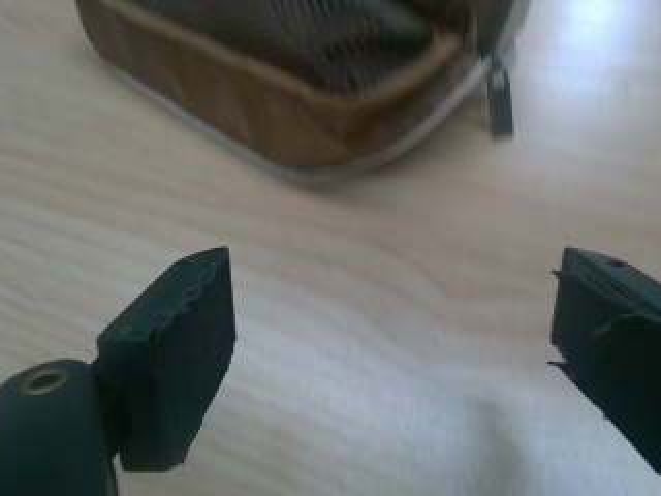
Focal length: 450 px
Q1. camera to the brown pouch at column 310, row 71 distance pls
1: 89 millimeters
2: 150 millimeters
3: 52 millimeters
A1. 2: 150 millimeters

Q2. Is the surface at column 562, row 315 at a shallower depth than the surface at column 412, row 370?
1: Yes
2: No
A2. 1: Yes

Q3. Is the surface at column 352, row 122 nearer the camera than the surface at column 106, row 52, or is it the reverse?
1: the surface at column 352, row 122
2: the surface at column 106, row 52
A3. 1: the surface at column 352, row 122

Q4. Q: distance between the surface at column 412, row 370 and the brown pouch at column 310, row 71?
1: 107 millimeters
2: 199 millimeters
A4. 1: 107 millimeters

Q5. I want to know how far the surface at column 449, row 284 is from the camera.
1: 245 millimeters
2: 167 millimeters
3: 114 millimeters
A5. 2: 167 millimeters

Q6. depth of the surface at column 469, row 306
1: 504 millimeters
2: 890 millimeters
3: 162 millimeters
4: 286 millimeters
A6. 3: 162 millimeters

